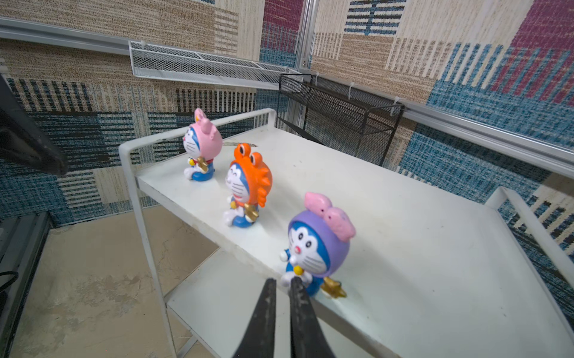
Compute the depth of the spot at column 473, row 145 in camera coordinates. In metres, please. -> 0.385 metres.
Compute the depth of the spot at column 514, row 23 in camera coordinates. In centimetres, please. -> The camera is 31.5 centimetres from the spot at column 514, row 23.
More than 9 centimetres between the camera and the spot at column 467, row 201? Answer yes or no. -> Yes.
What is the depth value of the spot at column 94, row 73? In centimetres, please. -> The camera is 45.4 centimetres from the spot at column 94, row 73.
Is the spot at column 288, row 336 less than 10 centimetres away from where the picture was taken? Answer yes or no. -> No.
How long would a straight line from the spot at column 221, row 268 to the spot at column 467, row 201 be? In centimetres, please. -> roughly 31.5 centimetres
